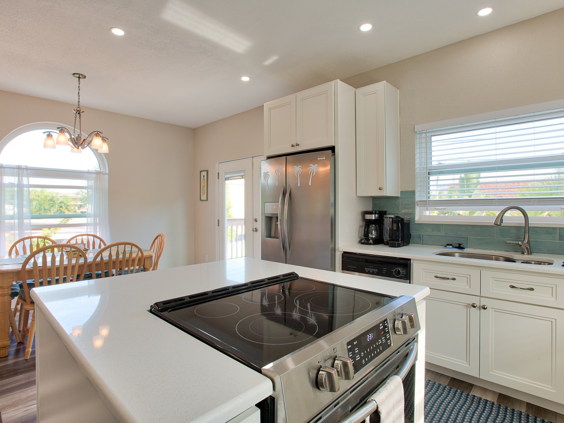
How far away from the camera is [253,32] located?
8.33 feet

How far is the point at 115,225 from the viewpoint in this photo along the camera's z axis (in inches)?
183

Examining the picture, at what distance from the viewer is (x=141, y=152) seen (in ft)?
16.3

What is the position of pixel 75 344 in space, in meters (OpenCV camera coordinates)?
(-0.52, 0.34, 0.79)

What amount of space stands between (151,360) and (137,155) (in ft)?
15.7

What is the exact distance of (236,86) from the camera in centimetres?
365

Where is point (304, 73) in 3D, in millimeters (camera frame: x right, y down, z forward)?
(242, -1457, 3267)

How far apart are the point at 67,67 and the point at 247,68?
180 centimetres

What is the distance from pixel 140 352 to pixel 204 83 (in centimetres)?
338

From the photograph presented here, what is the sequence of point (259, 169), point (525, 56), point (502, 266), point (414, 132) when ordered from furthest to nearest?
point (259, 169), point (414, 132), point (525, 56), point (502, 266)

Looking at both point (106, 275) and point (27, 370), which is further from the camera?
point (106, 275)

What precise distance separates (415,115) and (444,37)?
0.64 metres

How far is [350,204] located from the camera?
2.93m

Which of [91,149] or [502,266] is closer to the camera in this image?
[502,266]

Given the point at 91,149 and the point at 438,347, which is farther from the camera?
the point at 91,149

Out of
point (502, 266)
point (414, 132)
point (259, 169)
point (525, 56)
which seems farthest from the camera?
point (259, 169)

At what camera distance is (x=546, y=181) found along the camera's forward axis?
7.53 feet

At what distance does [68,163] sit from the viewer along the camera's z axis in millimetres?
4313

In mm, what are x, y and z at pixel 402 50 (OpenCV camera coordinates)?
(1087, -1450, 2783)

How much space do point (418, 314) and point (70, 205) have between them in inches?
184

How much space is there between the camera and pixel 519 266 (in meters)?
1.88

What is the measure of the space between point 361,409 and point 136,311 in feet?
2.47

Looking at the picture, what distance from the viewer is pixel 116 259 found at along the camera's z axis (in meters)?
2.80
